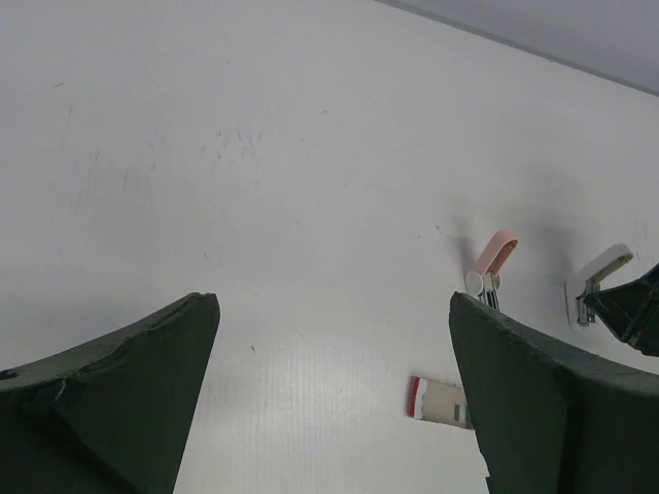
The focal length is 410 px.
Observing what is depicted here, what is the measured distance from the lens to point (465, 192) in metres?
0.473

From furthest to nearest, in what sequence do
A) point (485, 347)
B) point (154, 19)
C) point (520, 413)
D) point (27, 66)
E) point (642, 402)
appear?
point (154, 19)
point (27, 66)
point (485, 347)
point (520, 413)
point (642, 402)

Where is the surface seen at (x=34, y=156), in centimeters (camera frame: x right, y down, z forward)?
(-24.6, -7.8, 33.2)

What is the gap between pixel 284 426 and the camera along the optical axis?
0.344 metres

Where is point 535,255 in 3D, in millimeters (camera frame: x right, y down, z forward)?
(249, 6, 486)

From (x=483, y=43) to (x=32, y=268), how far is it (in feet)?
1.922

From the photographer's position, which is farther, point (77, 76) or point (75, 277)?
point (77, 76)

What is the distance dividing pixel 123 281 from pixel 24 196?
0.340 ft

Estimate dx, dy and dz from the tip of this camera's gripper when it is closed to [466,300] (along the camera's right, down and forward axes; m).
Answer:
(0.044, -0.002, -0.020)

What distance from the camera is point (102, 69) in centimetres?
36.9

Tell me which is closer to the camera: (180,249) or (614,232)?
(180,249)

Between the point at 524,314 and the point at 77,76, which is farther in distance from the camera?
the point at 524,314

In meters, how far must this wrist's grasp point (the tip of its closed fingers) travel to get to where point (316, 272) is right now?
0.239

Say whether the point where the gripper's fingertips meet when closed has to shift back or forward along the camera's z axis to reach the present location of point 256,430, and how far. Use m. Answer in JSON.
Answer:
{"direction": "forward", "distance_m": 0.186}

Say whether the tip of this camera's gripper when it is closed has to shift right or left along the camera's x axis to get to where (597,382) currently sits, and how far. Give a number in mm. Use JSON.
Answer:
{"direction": "right", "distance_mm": 45}

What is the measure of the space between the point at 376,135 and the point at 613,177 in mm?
373

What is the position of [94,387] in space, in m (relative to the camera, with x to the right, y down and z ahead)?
(-0.045, 0.026, 0.077)

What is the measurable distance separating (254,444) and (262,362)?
66mm

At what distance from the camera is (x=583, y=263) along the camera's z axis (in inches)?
20.02

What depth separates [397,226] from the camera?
43.0 cm

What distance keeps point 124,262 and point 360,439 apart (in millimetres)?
257

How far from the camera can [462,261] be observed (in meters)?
0.447

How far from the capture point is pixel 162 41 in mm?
396

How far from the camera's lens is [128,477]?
9.0 cm

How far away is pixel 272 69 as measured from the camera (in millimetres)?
429

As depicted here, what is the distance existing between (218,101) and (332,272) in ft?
0.667

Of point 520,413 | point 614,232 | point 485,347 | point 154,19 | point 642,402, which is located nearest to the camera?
point 642,402
